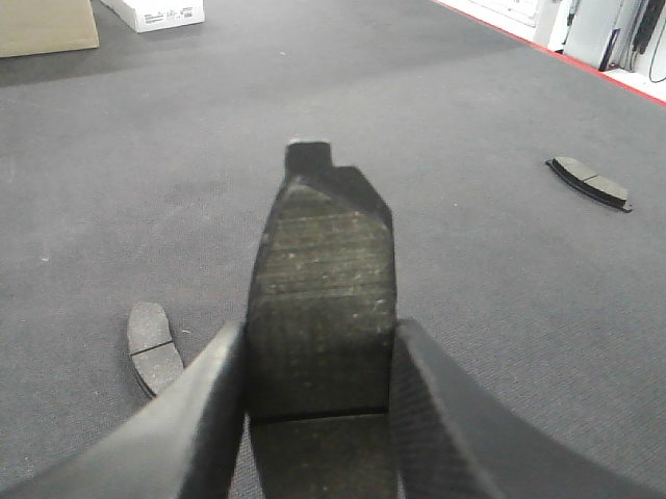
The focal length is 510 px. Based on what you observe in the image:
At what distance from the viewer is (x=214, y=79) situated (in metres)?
0.83

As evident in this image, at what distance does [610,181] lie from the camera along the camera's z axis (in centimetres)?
60.8

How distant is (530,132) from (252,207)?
41.8cm

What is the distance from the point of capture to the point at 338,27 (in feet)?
3.44

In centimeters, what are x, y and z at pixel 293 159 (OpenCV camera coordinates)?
(-0.6, -1.7, 12.7)

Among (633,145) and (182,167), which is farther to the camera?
(633,145)

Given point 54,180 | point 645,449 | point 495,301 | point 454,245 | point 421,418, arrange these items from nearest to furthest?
point 421,418 → point 645,449 → point 495,301 → point 454,245 → point 54,180

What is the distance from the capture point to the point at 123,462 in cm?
6.9

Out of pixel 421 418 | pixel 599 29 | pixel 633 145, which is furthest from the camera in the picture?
pixel 599 29

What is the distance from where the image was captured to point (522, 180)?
629 millimetres

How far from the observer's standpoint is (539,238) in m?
0.54

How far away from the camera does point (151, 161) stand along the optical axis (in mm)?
634

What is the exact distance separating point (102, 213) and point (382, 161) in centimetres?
33.5

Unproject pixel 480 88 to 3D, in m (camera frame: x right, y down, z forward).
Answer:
(0.261, -0.227, 0.838)

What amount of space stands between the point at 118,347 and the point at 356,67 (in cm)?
64.9

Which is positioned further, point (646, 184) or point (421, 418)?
point (646, 184)

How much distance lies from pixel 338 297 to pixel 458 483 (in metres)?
0.05

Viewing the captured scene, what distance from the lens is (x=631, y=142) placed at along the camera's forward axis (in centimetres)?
70.9

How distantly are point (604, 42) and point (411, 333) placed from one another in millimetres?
1753

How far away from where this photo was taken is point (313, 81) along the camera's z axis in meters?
0.84

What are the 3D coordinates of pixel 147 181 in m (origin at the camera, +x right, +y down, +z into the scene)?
(-0.202, -0.055, 0.601)

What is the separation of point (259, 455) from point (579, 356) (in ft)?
1.26

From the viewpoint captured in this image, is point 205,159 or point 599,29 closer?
point 205,159
